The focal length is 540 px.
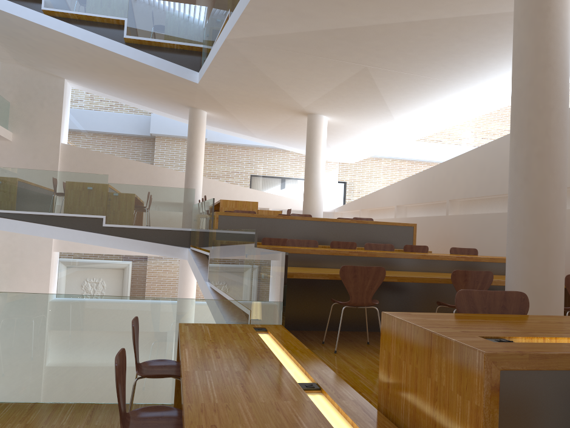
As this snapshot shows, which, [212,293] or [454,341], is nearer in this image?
[454,341]

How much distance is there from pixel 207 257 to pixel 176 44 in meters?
4.19

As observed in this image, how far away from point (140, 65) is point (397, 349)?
31.6 ft

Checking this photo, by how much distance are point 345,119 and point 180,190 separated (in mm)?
3704

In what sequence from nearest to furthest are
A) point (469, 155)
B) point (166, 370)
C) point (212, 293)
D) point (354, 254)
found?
point (166, 370) < point (354, 254) < point (212, 293) < point (469, 155)

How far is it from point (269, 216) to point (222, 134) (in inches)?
302

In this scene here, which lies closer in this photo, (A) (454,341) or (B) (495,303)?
(A) (454,341)

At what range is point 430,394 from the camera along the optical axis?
177 cm

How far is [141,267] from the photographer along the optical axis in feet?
48.2

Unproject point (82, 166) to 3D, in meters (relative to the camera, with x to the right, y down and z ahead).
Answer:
(-5.32, -1.24, 14.21)

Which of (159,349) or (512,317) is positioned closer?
(512,317)

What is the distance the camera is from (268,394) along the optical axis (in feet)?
7.45

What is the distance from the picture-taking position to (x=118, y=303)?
3.94 meters

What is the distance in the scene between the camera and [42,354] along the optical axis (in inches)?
152

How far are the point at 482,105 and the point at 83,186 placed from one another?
7100mm

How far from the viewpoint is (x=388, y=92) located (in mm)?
8800

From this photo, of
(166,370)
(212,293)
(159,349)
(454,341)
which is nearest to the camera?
(454,341)

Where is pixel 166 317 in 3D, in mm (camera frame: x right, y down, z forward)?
(-869, 756, 3973)

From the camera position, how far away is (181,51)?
1068cm

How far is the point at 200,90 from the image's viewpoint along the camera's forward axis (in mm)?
11029

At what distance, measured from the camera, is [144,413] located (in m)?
2.61

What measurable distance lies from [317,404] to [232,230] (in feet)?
13.7

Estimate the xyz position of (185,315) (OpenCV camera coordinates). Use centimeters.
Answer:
(-73, 75, 399)
